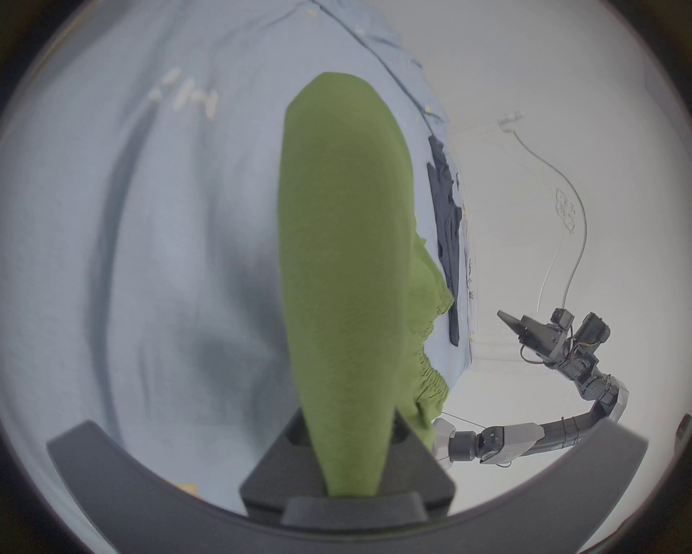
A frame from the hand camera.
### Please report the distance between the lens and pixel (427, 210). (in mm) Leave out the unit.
388

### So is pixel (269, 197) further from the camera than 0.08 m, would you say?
Yes

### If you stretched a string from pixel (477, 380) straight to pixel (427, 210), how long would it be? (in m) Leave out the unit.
0.841

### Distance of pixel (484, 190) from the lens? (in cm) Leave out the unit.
80.3

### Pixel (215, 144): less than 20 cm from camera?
Yes

